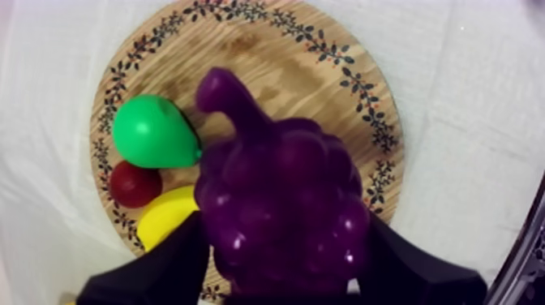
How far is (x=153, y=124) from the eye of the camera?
24.6 centimetres

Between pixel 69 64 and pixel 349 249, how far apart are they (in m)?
0.375

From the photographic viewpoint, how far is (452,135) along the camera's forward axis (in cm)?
25.9

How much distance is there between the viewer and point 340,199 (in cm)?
10.3

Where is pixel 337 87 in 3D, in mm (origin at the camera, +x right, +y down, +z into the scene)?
(56, -58, 263)

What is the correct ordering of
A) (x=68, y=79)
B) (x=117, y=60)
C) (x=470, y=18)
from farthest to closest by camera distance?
(x=68, y=79) > (x=117, y=60) > (x=470, y=18)

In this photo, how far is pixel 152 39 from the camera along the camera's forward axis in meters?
0.281

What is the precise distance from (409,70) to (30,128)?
47.2 centimetres

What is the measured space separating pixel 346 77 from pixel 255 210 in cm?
19.2

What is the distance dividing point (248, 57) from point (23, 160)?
0.369 metres

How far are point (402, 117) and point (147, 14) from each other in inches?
10.78

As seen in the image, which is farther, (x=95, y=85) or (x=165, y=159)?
(x=95, y=85)

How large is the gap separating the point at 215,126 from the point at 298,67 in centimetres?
9.5

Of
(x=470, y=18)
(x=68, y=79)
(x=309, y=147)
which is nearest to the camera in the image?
(x=309, y=147)

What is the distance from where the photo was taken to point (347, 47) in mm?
253

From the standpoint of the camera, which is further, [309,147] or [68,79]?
[68,79]

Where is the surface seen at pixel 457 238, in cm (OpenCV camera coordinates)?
(19.1, 8.7, 27.5)

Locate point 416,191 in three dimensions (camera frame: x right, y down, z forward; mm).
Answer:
(136, 35, 274)

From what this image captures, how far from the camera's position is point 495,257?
10.69 inches

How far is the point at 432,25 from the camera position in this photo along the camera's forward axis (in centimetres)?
24.3

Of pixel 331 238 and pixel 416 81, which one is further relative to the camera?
pixel 416 81

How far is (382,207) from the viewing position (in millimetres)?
273

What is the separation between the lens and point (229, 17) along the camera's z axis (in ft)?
0.871
